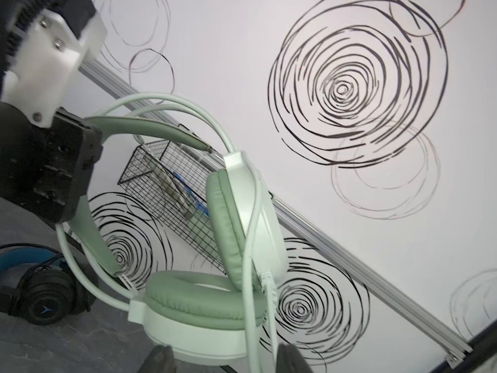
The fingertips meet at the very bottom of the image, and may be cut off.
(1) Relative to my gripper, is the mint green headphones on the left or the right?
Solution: left
